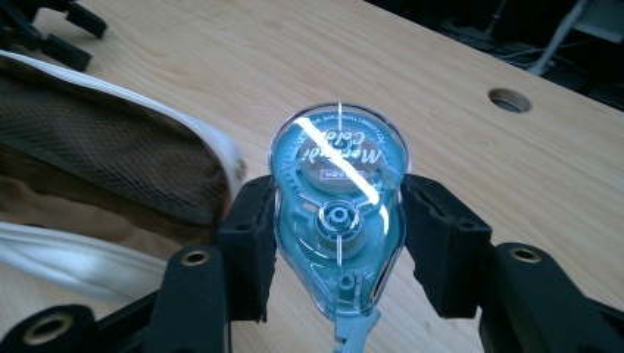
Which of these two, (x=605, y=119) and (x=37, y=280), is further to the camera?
(x=605, y=119)

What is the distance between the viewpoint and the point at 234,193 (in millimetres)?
167

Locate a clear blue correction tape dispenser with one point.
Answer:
[339,214]

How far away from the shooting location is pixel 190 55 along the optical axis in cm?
39.4

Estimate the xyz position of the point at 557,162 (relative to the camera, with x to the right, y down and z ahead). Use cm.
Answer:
(24.3, -1.5, 31.2)

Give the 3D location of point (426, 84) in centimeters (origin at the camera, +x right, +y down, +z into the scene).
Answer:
(13.9, -11.2, 38.5)

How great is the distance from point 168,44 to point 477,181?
0.393 metres

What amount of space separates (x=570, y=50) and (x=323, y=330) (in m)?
1.940

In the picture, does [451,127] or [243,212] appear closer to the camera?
[243,212]

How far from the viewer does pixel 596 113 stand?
36.9 cm

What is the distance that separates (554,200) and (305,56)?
12.20 inches

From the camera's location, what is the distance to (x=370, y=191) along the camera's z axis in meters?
0.099

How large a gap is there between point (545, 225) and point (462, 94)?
0.178 metres

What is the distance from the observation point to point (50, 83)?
0.196 meters

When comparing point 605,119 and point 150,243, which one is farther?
point 605,119

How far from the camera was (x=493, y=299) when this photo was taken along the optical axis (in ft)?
0.222

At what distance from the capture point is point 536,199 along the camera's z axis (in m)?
0.280

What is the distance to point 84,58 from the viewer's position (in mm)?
343
